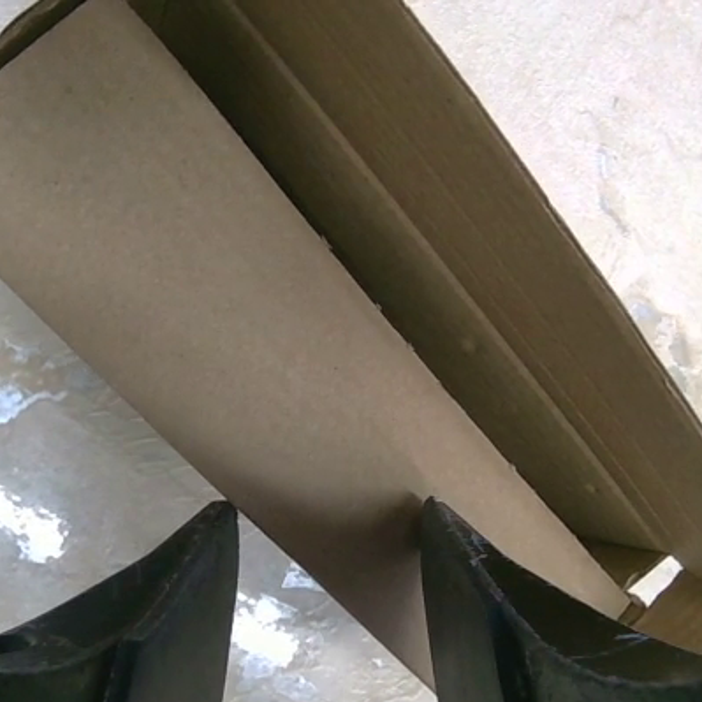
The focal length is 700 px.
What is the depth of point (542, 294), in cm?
12.7
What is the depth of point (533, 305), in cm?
13.2
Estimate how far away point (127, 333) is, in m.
0.12
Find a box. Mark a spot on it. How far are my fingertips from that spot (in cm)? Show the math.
Where the fingertips would meet: pixel (327, 516), depth ≈ 14.9 cm
Box: pixel (80, 153), depth ≈ 11.8 cm
Ahead = object depth - fingertip depth = 11.8 - 14.9 = -3.1 cm
Right of the fingertips ≈ -4.2 cm
Down from the fingertips ≈ -6.6 cm
Total distance = sqrt(ahead^2 + right^2 + down^2) = sqrt((-3.1)^2 + (-4.2)^2 + (-6.6)^2) = 8.4 cm
